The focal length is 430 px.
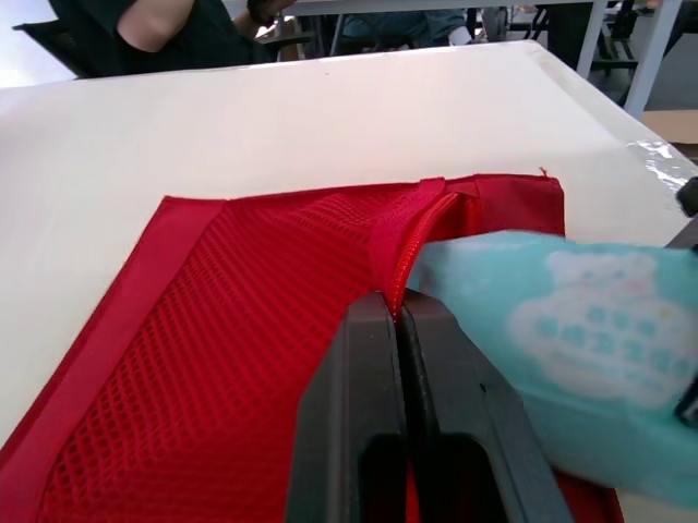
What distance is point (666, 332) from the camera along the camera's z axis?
81mm

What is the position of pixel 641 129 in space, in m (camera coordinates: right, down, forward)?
(0.195, -0.093, 0.284)

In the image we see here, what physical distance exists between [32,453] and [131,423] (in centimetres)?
3.2

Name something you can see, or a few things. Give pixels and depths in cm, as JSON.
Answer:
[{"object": "tissue pack", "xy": [568, 339], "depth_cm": 8.6}]

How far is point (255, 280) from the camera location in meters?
0.166

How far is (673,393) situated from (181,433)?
0.121 metres

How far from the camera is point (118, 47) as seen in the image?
70.3 centimetres

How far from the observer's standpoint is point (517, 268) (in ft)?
0.319

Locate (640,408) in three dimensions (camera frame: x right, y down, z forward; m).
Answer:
(0.054, 0.026, 0.079)

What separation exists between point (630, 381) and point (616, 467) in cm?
1.8

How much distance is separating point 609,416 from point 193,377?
0.116m

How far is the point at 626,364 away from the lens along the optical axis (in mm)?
81

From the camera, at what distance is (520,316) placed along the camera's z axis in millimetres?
93

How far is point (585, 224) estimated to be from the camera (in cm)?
21.1

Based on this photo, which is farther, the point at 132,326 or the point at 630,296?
the point at 132,326

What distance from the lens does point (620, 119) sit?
11.77 inches

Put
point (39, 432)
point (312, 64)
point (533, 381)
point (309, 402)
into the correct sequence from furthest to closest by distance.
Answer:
point (312, 64), point (39, 432), point (533, 381), point (309, 402)

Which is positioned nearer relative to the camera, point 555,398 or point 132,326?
point 555,398
